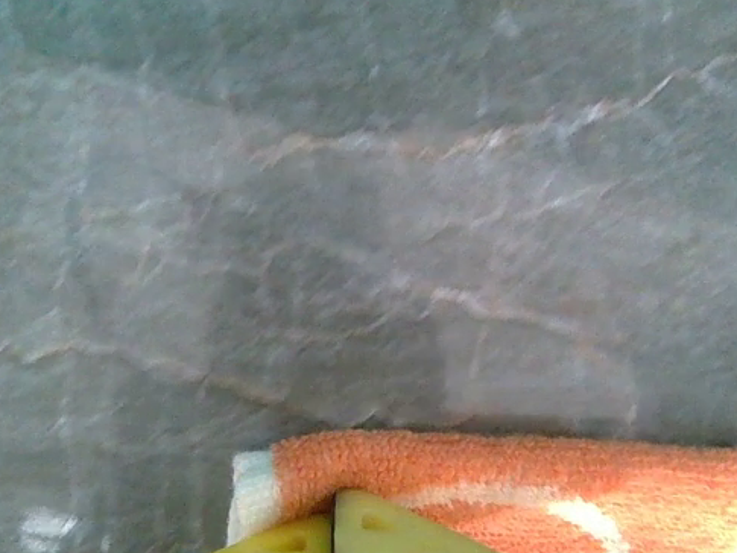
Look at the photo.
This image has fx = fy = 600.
### What depth would a depth sensor at the camera report for the spot at <107, 242>?
0.087 m

### Can you measure the spot at <201, 526> to the spot at <107, 242>?
0.047 m

### Report the depth value at the spot at <303, 467>.
0.086 m

